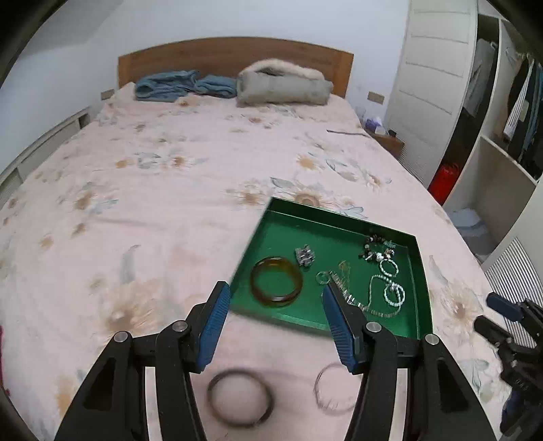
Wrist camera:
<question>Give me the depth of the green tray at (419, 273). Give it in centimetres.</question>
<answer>30.5cm</answer>
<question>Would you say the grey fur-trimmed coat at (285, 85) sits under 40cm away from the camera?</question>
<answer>no</answer>
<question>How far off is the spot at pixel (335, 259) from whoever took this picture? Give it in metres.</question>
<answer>0.338m</answer>
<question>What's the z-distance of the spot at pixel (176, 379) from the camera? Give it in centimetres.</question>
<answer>4.6cm</answer>
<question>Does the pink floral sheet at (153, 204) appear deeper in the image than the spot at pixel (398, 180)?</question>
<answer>no</answer>
